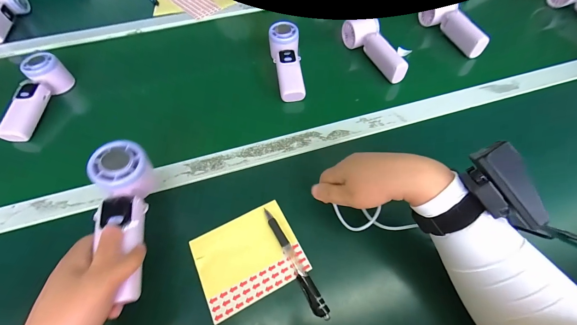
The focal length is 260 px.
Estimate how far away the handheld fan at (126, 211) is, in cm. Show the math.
Opposite edges: (118, 139), (133, 302)
Real size parallel to the image plane ≈ 18.0 cm
Apparent size = √((133 - 118)² + (302 - 139)²) = 164 px
Distance from the camera = focal length × real size / apparent size = 260 × 18.0 / 164 = 28.5 cm
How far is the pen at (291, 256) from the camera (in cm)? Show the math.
Opposite edges: (264, 208), (327, 320)
Real size parallel to the image plane ≈ 15.1 cm
Apparent size = √((327 - 264)² + (320 - 208)²) = 129 px
Distance from the camera = focal length × real size / apparent size = 260 × 15.1 / 129 = 30.4 cm
